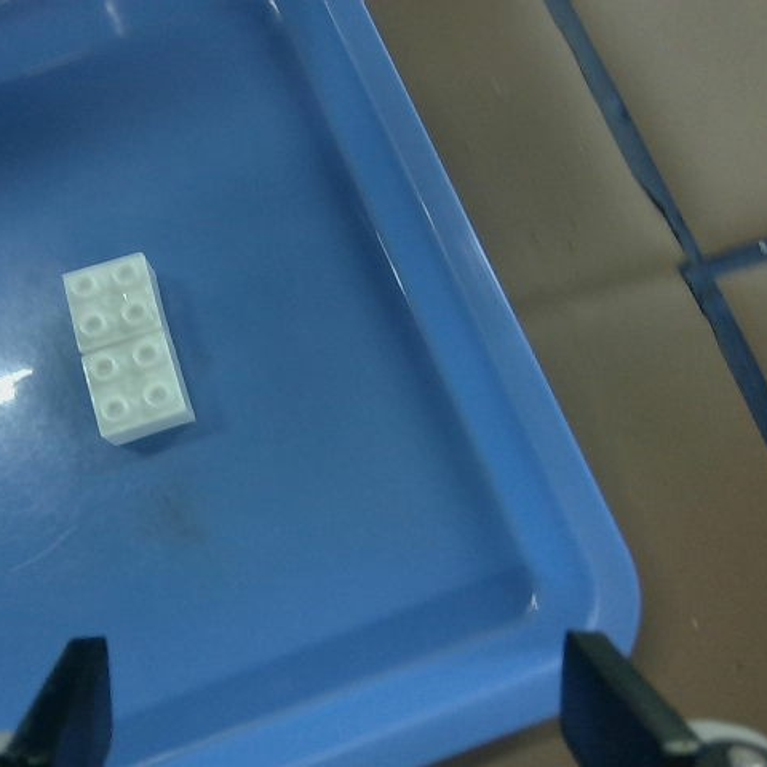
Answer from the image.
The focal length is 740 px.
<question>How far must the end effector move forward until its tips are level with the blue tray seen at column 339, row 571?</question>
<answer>10.2 centimeters</answer>
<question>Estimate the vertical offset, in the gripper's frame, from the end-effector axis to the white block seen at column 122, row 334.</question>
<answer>up by 6.3 centimeters</answer>
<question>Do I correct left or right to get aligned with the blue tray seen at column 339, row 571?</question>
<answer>right</answer>
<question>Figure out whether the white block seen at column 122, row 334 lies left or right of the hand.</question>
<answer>left</answer>
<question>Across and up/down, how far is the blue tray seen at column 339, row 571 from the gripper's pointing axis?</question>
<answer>right by 1.0 centimeters and down by 2.0 centimeters</answer>
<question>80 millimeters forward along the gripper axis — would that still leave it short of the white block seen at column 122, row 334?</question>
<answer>yes</answer>
